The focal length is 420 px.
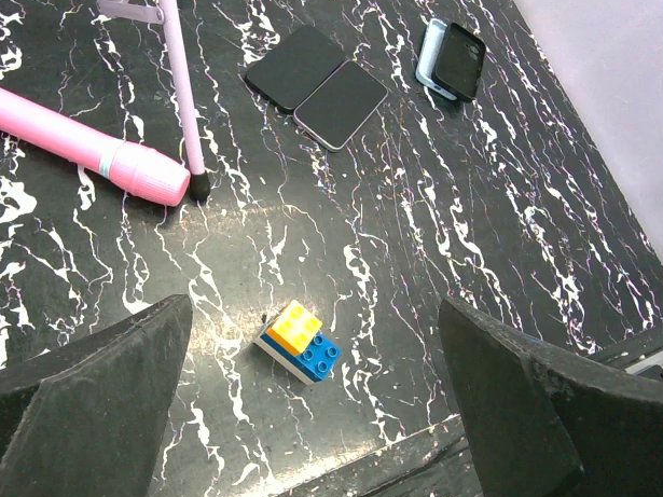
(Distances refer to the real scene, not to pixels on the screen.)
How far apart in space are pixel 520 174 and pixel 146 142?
0.521 meters

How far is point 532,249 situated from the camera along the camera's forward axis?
0.585 meters

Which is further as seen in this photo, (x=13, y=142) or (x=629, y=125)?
(x=629, y=125)

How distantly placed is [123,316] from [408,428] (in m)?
0.282

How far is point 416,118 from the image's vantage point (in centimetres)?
59.5

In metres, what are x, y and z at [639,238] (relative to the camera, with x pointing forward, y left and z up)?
(0.708, -0.512, 0.016)

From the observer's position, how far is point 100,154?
0.354m

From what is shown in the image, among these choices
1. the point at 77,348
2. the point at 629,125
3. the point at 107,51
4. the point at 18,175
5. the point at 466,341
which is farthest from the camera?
the point at 629,125

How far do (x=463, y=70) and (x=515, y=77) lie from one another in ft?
0.507

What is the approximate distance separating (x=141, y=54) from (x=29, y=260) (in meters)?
0.253

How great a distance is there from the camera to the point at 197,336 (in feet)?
1.187

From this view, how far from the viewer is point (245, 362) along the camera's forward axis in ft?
1.213

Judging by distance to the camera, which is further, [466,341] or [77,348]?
[466,341]

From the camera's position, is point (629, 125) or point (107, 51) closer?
point (107, 51)

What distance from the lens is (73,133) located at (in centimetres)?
35.3

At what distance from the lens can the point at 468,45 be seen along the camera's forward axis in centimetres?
68.8

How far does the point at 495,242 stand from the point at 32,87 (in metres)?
0.545

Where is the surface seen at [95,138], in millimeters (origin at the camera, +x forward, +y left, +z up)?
(357, 203, 95)

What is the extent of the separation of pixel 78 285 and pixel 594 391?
1.209 ft

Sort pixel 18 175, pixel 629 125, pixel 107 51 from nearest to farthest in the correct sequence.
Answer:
pixel 18 175 → pixel 107 51 → pixel 629 125

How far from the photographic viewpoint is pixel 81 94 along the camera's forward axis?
40.4 centimetres

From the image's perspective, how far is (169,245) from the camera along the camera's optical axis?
383 mm

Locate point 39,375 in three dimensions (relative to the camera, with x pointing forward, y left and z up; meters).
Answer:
(0.076, 0.054, -0.024)
